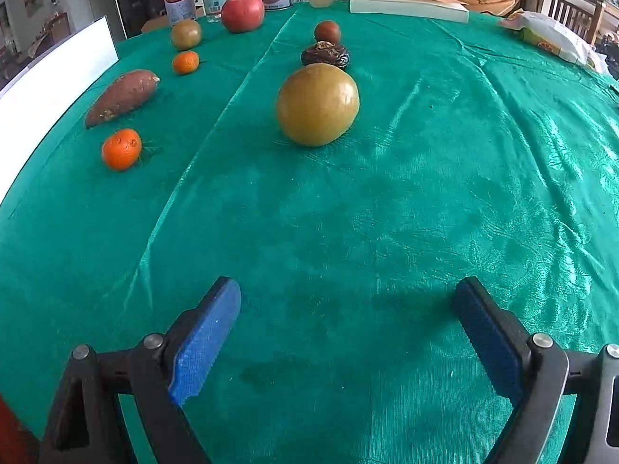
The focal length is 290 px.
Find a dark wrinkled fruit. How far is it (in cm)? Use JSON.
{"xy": [324, 52], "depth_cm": 23.6}
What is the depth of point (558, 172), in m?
0.165
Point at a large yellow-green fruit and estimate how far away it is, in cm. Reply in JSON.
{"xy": [318, 100], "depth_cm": 14.9}
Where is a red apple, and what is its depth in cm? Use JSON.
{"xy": [243, 13], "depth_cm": 32.8}
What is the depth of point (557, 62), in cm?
32.3
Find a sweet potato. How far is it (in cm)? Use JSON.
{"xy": [133, 88], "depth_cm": 21.1}
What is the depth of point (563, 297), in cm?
10.8
